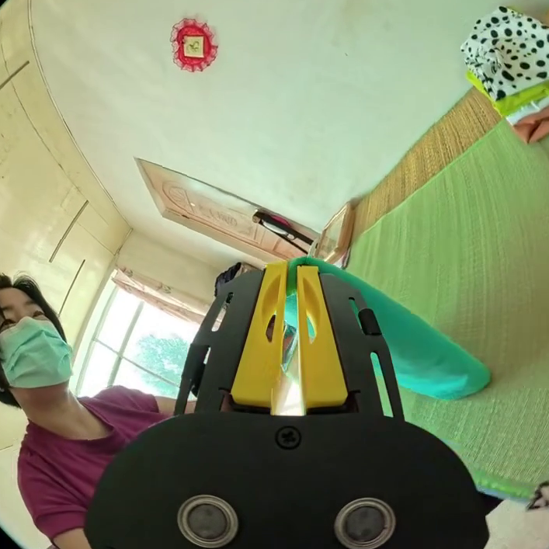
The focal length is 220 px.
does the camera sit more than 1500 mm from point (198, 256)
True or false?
True
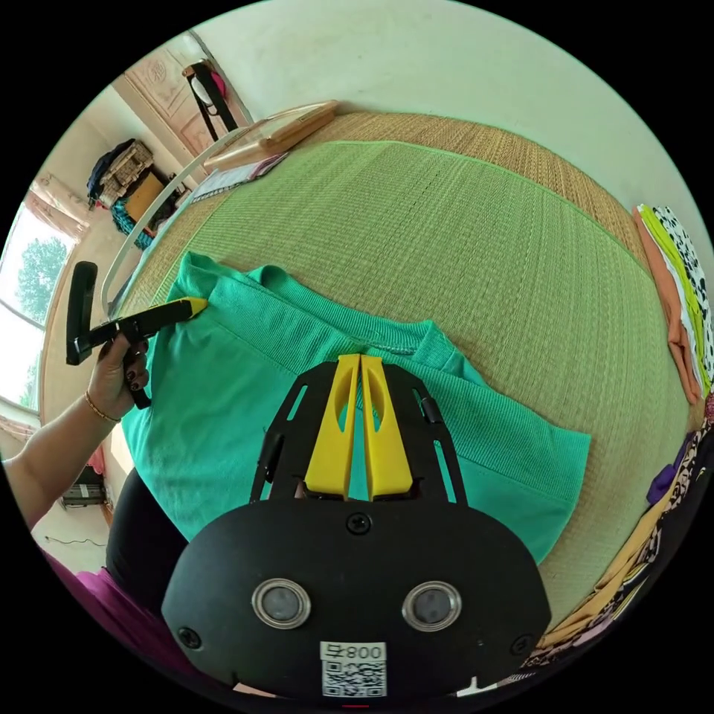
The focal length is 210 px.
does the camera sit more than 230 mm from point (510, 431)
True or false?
False
